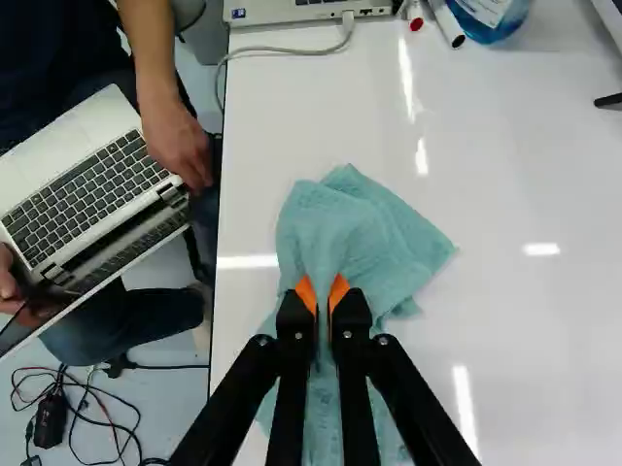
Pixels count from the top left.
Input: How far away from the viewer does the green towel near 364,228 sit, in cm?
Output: 17.4cm
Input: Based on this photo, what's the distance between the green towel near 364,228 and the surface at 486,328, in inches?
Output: 5.8in
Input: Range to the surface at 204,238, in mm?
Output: 1009mm
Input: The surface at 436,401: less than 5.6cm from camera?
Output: No
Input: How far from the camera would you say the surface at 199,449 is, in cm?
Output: 7.8cm
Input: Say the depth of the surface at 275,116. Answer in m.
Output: 0.268m
